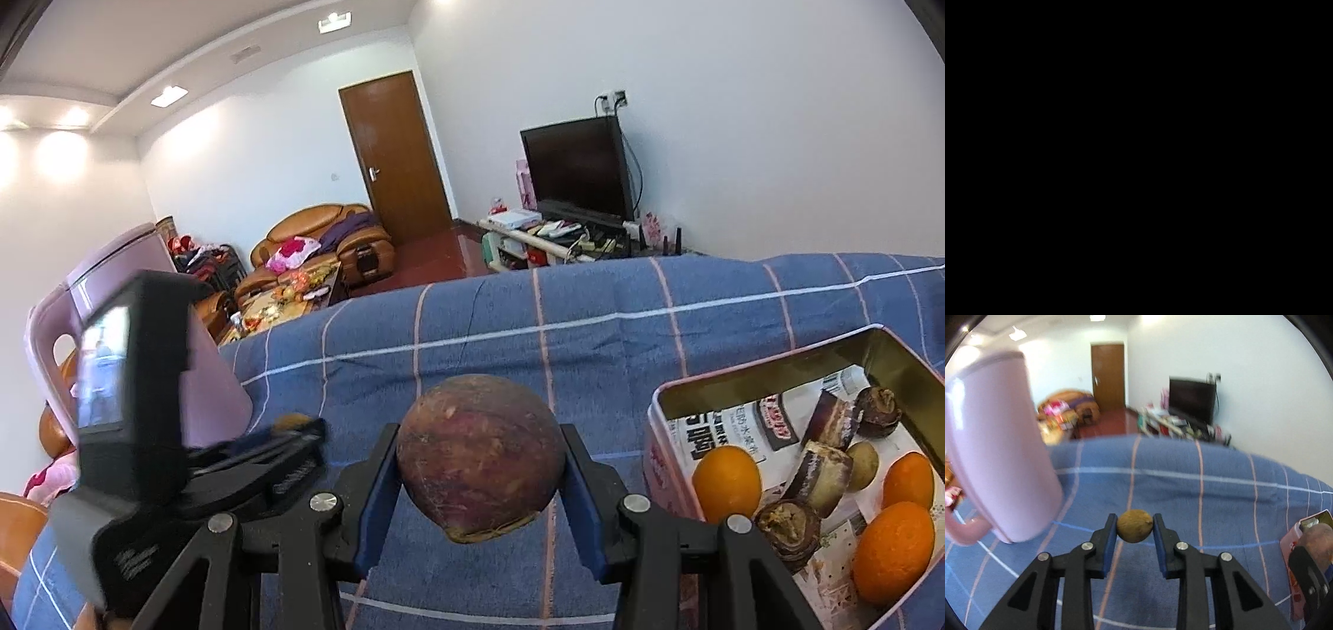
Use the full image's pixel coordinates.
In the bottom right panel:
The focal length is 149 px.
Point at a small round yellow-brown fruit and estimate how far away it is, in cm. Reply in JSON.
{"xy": [1135, 526], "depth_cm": 10.3}
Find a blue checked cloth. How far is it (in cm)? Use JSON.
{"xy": [1188, 489], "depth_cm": 18.2}
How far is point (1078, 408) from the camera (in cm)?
263.5
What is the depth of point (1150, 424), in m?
2.060
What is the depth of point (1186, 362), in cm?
134.7
